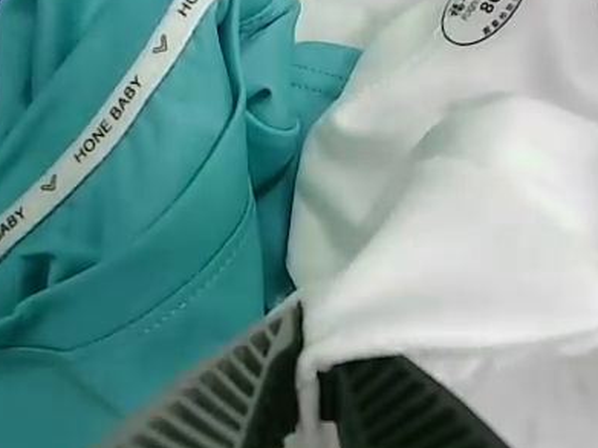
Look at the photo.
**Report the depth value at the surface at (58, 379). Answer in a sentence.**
Looking through the camera, the surface at (58, 379) is about 20.9 cm away.

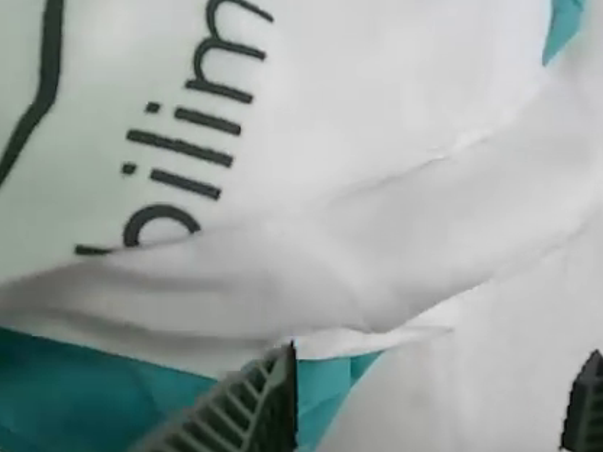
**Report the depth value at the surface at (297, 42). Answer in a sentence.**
Looking through the camera, the surface at (297, 42) is about 12.5 cm away.

